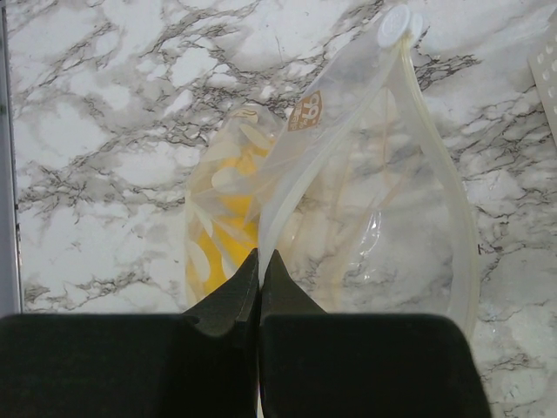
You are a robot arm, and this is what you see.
Prompt: Which sits in front relative to the camera, the surface at x=411, y=143 or the surface at x=139, y=165? Reply in plain English.
Response: It's the surface at x=411, y=143.

Prompt: I want to know how far the surface at x=164, y=42 is from the camera. Reply in plain English.
Response: It's roughly 39.5 cm from the lens.

Prompt: what is distance of the surface at x=130, y=236 to the camera
Reply in plain English.
Response: It's 38.8 cm away.

